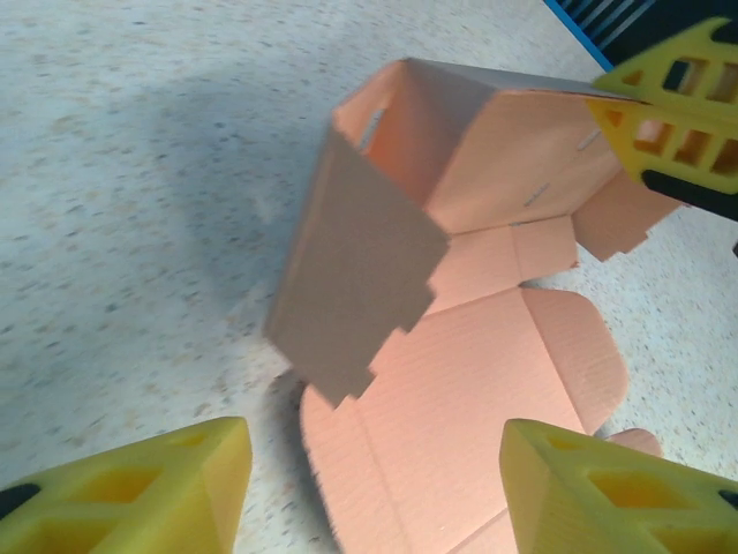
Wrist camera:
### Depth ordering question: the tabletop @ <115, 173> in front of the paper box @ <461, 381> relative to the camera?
Yes.

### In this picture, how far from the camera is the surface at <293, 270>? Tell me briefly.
It's roughly 14.1 cm from the lens.

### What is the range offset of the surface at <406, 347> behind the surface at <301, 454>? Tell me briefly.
3.8 cm behind.

